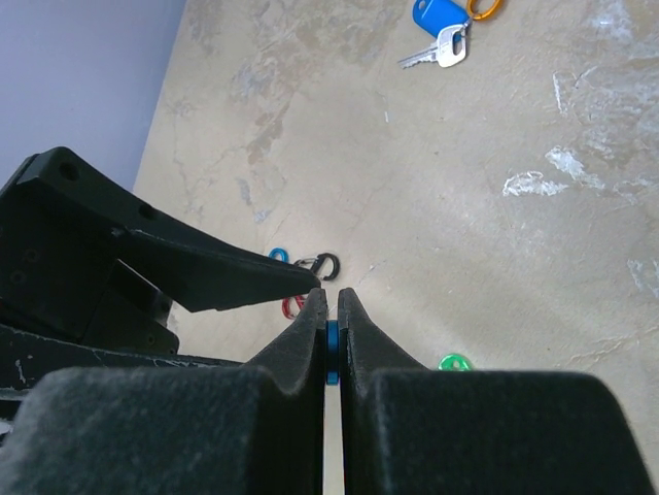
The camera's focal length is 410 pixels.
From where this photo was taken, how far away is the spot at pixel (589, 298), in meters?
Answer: 0.199 m
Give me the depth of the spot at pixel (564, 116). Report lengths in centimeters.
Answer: 21.3 cm
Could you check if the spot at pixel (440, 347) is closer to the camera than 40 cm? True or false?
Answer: true
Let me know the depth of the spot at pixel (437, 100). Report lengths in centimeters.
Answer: 26.7 cm
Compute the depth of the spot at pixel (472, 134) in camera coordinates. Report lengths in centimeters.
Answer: 24.8 cm
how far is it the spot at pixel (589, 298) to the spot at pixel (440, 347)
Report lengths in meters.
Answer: 0.089 m
